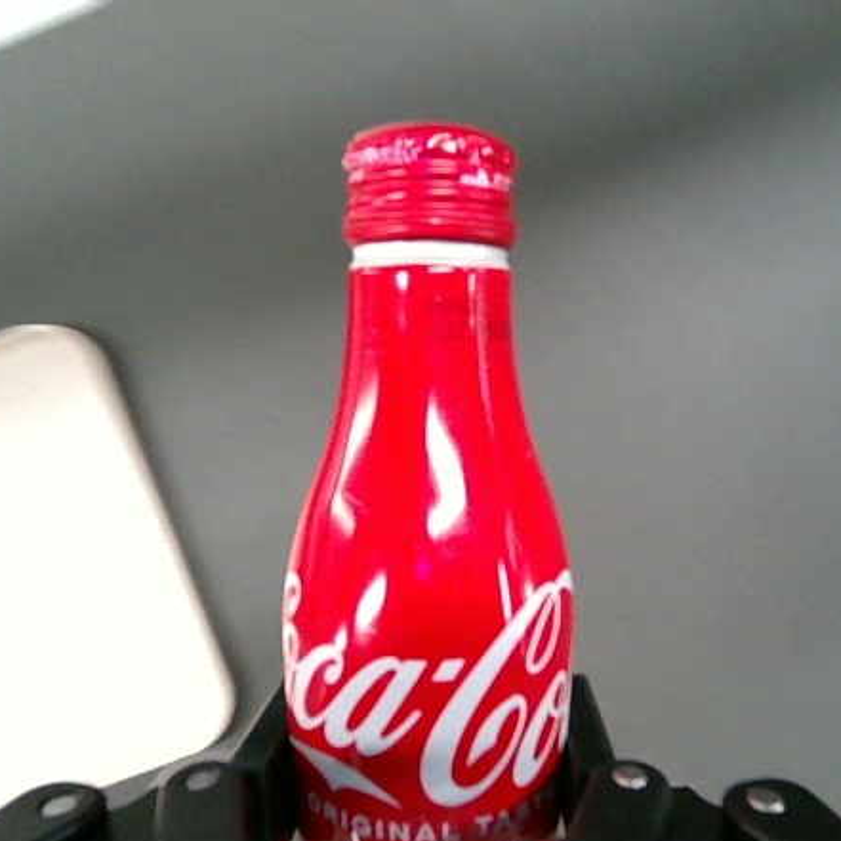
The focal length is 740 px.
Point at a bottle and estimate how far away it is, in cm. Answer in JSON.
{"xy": [428, 609], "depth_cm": 9.3}
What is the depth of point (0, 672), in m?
0.433
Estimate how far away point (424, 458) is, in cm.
9.4
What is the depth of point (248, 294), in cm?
42.3
